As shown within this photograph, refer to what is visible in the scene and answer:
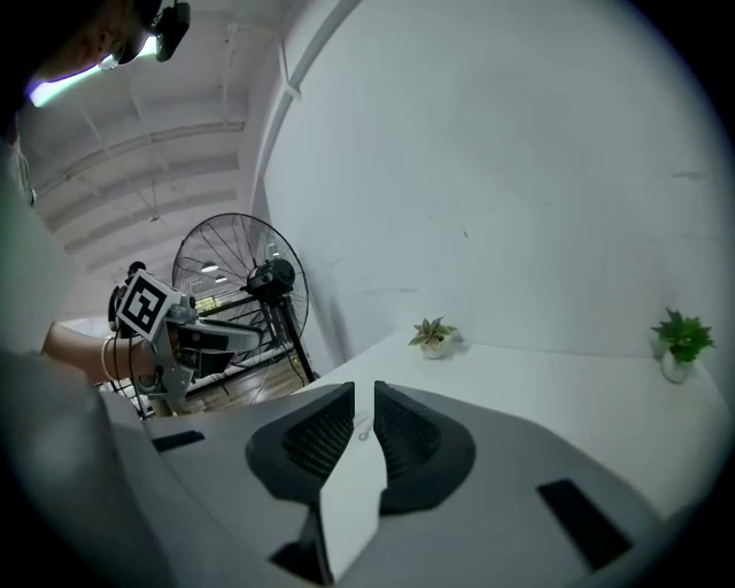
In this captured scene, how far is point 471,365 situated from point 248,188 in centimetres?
380.6

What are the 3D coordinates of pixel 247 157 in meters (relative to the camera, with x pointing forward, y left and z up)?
(1.832, 1.760, 2.071)

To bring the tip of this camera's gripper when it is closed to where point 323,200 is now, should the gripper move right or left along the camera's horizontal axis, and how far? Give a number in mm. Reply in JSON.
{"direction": "left", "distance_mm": 184}

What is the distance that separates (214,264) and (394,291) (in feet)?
18.019

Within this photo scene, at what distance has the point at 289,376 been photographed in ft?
6.167

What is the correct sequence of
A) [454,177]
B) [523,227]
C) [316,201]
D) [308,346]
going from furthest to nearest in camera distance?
[308,346]
[316,201]
[454,177]
[523,227]

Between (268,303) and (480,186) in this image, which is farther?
(268,303)

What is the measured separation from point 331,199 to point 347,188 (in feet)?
0.391

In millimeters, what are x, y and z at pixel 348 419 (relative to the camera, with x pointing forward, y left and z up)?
(94, 11, -75)

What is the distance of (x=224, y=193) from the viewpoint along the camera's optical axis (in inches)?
111.07

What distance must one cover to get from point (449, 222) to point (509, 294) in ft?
0.646

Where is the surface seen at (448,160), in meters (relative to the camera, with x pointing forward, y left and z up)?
(0.290, -0.173, 0.293)

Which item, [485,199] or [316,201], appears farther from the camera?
[316,201]

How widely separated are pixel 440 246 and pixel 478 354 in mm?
257

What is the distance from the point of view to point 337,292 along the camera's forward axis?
81.7cm

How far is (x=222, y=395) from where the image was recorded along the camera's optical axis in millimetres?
1580

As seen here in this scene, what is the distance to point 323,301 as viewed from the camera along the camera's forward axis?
97.2cm

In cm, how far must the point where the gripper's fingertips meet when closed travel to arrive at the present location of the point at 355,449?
18.8

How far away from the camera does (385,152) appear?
0.391 m

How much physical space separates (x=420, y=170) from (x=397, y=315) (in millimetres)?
412

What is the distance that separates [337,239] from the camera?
69.3 centimetres

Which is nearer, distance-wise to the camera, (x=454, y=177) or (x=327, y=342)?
(x=454, y=177)

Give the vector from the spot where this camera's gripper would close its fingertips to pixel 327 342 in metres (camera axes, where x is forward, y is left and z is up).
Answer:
(1.009, 0.252, -0.243)

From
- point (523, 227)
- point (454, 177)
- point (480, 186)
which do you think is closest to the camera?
point (523, 227)

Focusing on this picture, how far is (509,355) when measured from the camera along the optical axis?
28.7 cm

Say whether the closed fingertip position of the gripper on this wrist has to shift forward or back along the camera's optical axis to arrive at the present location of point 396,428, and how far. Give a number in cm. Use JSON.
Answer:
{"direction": "back", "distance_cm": 2.8}

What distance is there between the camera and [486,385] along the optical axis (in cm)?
24.4
